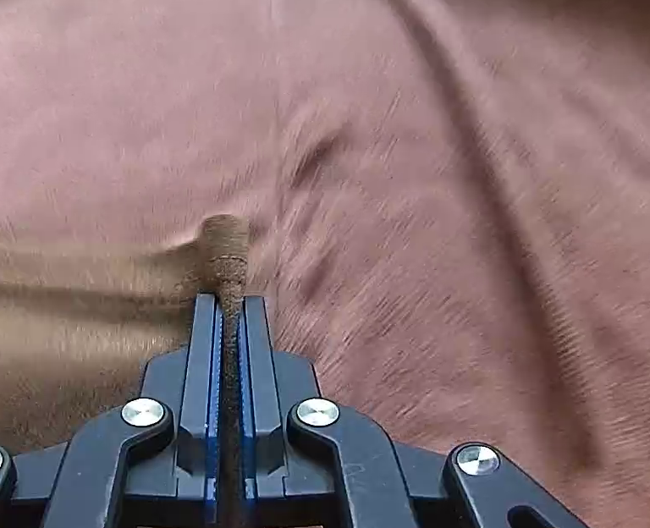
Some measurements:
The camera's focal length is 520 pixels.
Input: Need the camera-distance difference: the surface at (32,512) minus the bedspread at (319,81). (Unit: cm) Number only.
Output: -9.1
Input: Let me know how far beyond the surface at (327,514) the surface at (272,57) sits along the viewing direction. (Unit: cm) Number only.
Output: 8.1
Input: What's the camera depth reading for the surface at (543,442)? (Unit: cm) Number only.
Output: 11.5
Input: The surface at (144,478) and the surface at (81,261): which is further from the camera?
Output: surface at (81,261)
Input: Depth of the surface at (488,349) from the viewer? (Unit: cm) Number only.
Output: 12.2
